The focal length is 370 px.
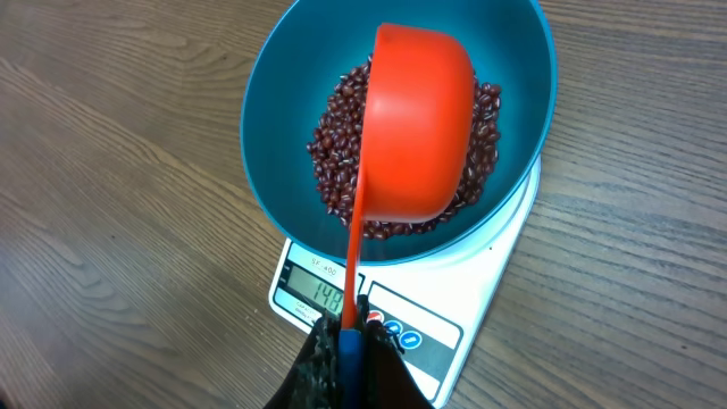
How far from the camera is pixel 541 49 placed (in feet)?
0.52

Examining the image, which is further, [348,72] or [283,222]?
[348,72]

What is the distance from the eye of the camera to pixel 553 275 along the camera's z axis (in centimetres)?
23.0

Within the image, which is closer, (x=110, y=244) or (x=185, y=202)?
(x=185, y=202)

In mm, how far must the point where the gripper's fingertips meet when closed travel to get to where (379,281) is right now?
160

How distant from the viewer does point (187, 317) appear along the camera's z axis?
347 mm

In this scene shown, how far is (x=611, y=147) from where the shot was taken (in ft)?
0.75

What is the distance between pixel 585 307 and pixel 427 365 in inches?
4.03

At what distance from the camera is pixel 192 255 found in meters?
0.36

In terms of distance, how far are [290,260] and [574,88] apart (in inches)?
9.24

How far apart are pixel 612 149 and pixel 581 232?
5.5 cm

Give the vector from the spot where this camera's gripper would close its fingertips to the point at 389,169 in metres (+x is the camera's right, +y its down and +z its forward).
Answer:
(0.008, -0.044, 0.005)

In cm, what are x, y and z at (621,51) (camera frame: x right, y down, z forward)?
(16.7, -9.7, 23.3)

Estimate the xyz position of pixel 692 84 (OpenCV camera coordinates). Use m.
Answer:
(0.196, -0.070, 0.216)

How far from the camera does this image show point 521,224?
22.3cm

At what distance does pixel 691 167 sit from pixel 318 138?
0.22m

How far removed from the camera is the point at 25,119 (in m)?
0.54

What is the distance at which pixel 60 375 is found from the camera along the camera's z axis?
412 mm

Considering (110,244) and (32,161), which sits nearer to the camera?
(110,244)

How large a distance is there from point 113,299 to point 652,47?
520 mm

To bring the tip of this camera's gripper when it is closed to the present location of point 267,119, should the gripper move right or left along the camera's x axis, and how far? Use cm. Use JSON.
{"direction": "left", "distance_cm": 5.8}

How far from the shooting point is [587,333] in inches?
8.57

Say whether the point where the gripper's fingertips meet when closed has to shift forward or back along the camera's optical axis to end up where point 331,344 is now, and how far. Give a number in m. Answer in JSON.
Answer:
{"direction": "back", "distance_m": 0.019}

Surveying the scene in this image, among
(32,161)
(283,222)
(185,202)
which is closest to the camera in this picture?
(283,222)

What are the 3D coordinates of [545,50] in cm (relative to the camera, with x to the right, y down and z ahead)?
(7.8, -6.4, 15.4)

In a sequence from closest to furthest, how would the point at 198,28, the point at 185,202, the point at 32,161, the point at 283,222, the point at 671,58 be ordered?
the point at 283,222
the point at 671,58
the point at 185,202
the point at 198,28
the point at 32,161

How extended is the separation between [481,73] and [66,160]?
52.1cm
